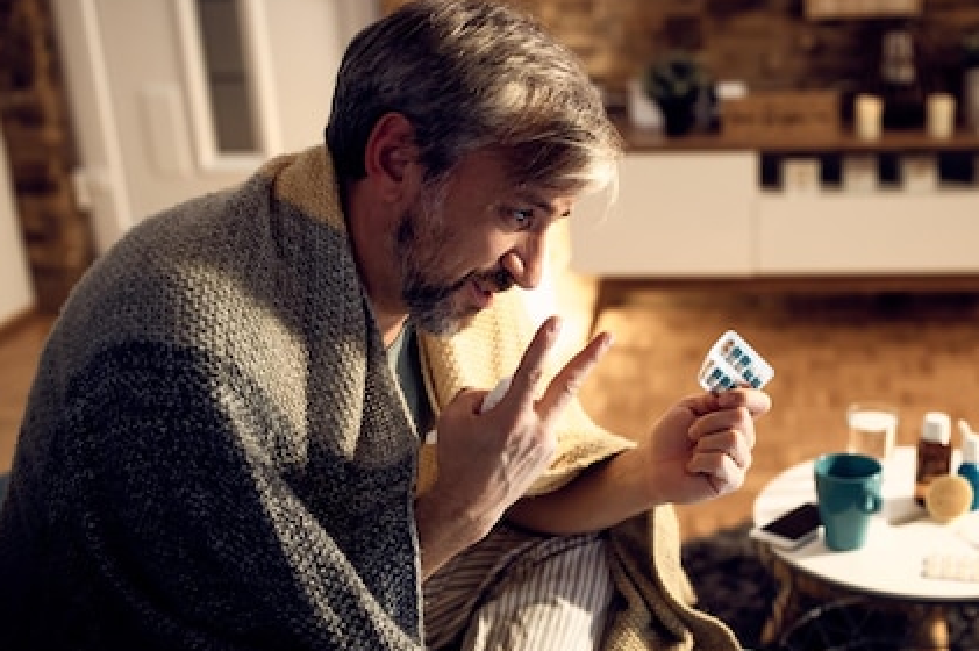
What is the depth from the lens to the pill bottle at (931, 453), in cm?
199.3
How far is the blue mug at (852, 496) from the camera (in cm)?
186.0
